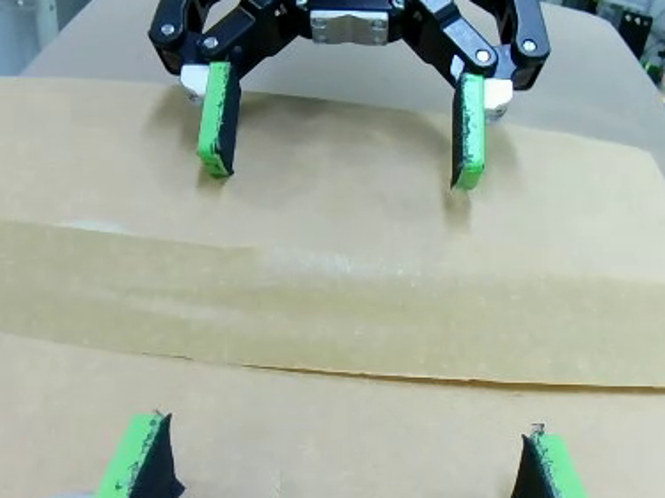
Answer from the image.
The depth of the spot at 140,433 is 12.7 centimetres.
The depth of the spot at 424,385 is 17.6 centimetres.
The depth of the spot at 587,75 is 58.2 centimetres.
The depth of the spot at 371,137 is 26.4 centimetres.
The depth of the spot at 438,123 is 27.8 centimetres.
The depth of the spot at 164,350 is 17.7 centimetres.
